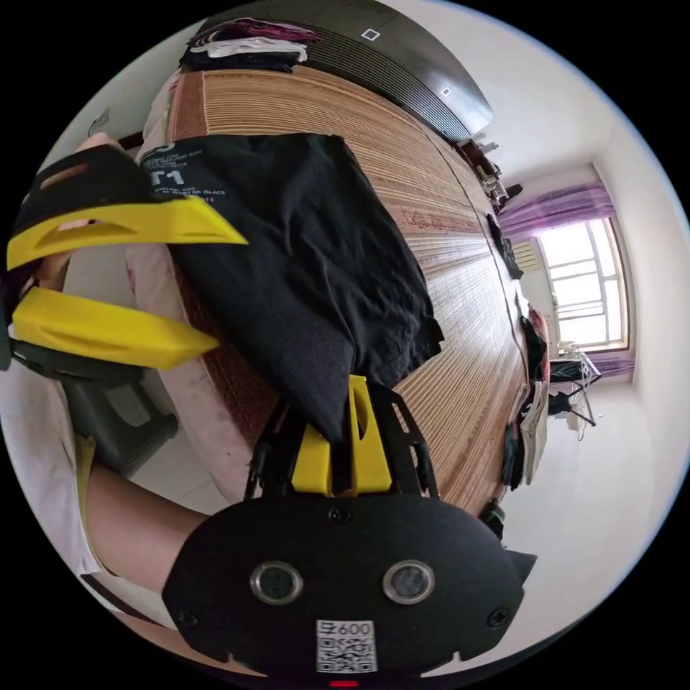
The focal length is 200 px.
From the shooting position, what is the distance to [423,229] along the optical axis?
1.303 ft

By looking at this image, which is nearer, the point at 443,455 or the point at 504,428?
the point at 443,455

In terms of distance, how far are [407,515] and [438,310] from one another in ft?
1.355

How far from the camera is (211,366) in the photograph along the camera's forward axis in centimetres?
16.9

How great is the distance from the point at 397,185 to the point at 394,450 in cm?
52.8

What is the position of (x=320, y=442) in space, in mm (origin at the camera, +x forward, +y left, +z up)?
(74, 8, -35)

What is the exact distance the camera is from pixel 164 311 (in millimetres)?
149

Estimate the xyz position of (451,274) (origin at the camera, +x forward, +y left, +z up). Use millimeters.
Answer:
(445, -276, 192)

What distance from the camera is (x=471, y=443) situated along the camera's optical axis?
445 millimetres

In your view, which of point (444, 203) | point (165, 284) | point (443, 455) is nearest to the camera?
point (165, 284)

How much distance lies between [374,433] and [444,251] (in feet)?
1.725

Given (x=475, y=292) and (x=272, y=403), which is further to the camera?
(x=475, y=292)

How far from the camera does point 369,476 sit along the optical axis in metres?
0.060

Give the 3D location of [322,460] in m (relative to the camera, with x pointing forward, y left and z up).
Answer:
(0.067, 0.007, -0.039)

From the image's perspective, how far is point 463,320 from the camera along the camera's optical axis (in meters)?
0.461

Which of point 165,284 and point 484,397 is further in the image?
point 484,397

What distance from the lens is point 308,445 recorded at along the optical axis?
72 millimetres

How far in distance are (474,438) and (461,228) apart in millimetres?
661

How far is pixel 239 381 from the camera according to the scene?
0.600ft

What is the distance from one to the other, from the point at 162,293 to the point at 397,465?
0.234 m

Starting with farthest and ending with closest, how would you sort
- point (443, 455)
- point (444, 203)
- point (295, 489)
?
point (444, 203) → point (443, 455) → point (295, 489)

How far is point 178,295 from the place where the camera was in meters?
0.154

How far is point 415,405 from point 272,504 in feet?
1.047
